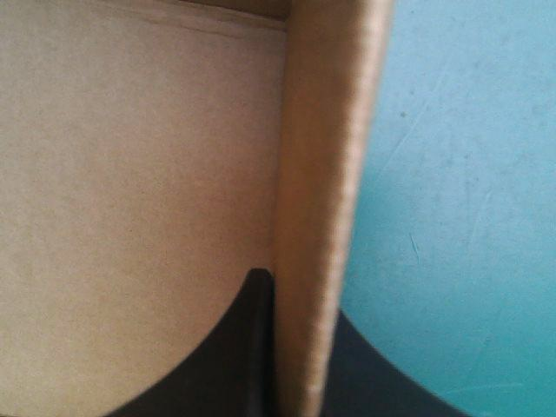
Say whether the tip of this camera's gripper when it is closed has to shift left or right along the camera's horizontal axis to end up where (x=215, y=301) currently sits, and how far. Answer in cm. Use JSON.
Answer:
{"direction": "left", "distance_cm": 2.8}

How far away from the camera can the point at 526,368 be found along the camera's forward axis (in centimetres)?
19.3

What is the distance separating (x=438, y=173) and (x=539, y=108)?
0.046 m

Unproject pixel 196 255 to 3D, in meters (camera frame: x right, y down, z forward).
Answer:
(-0.035, 0.030, 0.188)

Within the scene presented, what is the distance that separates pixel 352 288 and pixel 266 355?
0.114m

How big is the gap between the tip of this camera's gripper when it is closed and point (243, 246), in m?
0.066

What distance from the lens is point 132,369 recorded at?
19.7 centimetres

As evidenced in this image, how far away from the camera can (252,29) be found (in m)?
0.174

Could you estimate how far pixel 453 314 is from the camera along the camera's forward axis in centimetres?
19.1

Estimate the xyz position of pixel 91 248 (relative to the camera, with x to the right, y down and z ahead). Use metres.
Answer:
(-0.083, 0.027, 0.192)

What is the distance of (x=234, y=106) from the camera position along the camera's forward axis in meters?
0.179

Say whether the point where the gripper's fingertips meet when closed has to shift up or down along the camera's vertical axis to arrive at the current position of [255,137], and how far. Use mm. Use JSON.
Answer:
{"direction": "up", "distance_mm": 53}

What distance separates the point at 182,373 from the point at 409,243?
13.7 cm

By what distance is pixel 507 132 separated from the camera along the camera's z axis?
0.580ft

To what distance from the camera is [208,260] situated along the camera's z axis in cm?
18.8

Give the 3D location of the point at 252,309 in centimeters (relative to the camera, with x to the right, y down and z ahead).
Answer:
(-0.5, 2.7, 9.4)

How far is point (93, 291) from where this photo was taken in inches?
7.66

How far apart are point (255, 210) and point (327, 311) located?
0.093 meters

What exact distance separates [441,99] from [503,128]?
0.028m

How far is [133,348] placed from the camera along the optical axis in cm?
19.6

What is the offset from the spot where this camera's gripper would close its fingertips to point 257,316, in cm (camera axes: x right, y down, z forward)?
(-0.6, -0.5, -3.1)

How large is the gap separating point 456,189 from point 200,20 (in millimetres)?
127
